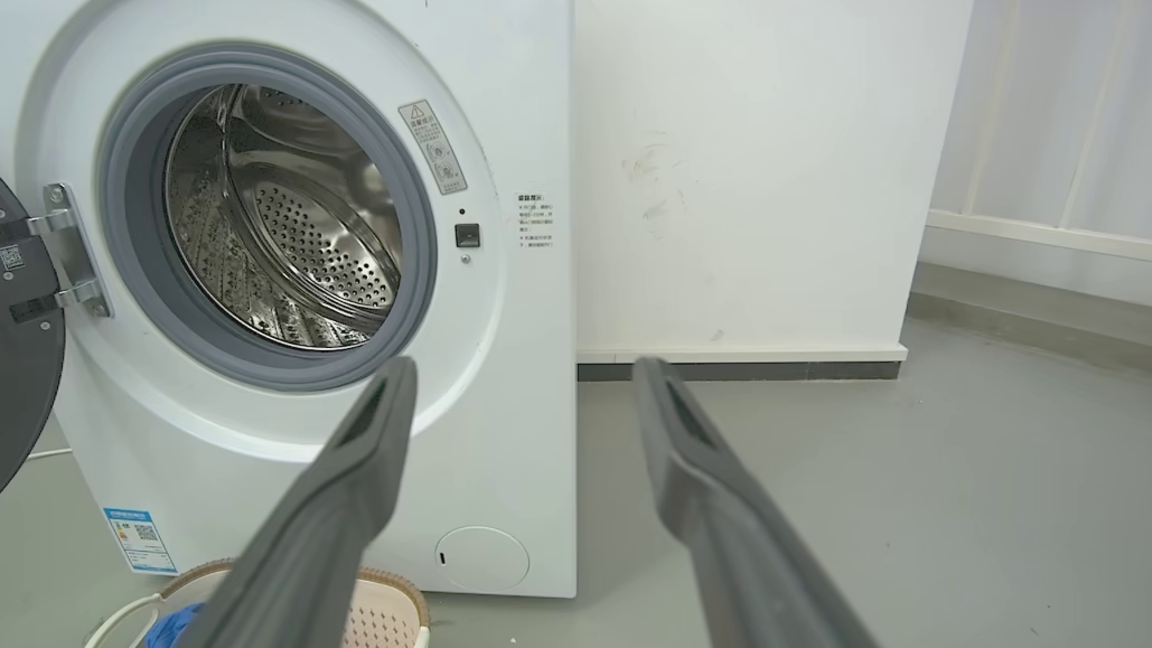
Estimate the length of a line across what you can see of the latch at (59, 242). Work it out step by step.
Real size ≈ 11.6 cm
Endpoints: (42, 190), (80, 304)
Size in pixels = √((80 - 42)² + (304 - 190)²) = 120 px
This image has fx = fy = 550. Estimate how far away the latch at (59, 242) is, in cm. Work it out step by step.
Depth = focal length × real size / size in pixels = 550 × 11.6 / 120 = 53.2 cm
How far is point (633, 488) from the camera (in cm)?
89.6
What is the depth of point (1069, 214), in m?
1.260
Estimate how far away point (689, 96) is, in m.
0.953
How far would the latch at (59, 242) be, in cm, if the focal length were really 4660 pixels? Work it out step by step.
Depth = focal length × real size / size in pixels = 4660 × 11.6 / 120 = 450.5 cm
